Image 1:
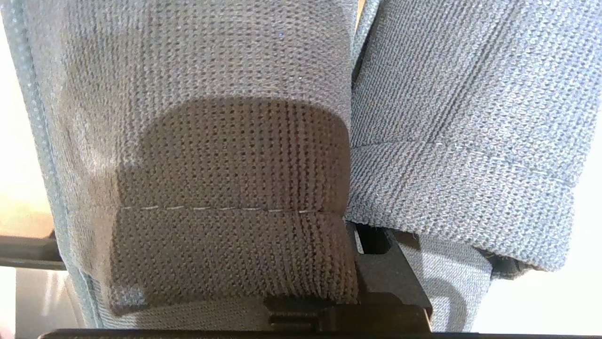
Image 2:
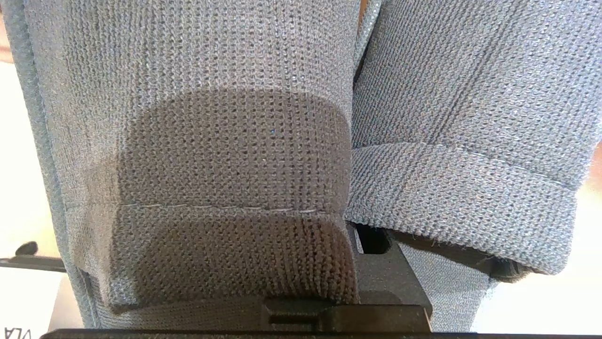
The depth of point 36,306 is 0.344 metres.
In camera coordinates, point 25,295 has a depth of 0.345 metres.
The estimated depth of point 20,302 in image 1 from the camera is 0.295 metres.
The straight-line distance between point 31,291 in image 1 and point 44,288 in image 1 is 0.013 metres.
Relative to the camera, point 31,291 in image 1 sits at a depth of 0.294 metres.
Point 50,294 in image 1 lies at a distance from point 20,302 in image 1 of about 0.030 metres.
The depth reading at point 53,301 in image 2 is 0.346 metres.
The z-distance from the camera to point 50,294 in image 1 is 0.295 metres.
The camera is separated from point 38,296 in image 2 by 0.345 metres.
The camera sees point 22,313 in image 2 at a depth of 0.341 metres.
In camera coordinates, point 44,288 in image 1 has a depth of 0.294 metres.
